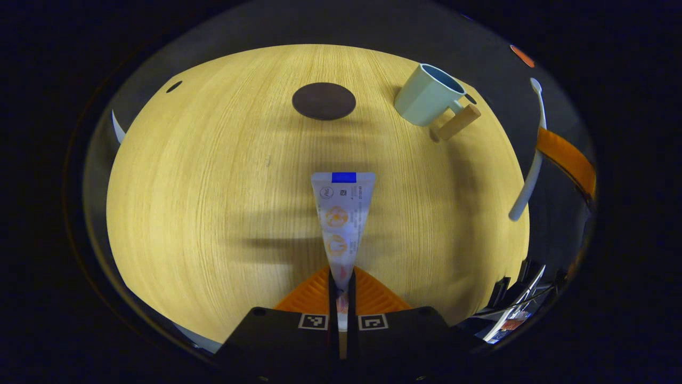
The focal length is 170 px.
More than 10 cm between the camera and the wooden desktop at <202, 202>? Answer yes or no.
yes

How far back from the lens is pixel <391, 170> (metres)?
0.204 m

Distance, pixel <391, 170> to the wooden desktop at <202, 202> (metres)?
0.244 m

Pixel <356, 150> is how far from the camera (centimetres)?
20.2 cm

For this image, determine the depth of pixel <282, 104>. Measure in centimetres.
20.4 cm

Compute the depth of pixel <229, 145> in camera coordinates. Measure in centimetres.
18.1 cm

